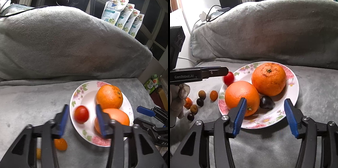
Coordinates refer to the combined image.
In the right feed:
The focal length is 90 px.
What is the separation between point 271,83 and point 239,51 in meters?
0.20

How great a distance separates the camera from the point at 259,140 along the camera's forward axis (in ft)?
0.46

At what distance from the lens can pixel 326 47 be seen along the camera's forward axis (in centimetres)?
16.3

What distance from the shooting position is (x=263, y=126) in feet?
0.43

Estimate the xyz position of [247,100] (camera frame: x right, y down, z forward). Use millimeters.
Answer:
(-10, 26, 141)

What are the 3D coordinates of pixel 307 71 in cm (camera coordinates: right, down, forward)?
(14.2, -3.3, 21.7)

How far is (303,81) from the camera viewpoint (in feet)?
0.65

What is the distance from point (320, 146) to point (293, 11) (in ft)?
0.89

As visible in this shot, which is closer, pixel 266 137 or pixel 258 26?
pixel 266 137

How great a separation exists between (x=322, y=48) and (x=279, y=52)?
0.394ft

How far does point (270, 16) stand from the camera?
0.17m

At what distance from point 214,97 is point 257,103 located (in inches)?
5.58

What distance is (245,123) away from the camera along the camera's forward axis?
145 mm

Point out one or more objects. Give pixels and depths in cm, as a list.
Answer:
- dark plum (266,102): 16.7 cm
- small red tomato (229,78): 20.7 cm
- floral white plate (292,90): 16.6 cm
- big grey cushion (286,30): 18.2 cm

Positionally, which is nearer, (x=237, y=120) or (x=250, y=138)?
(x=237, y=120)

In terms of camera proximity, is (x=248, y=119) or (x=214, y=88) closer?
(x=248, y=119)

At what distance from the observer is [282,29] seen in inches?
7.26

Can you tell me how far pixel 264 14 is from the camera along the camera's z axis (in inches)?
6.83
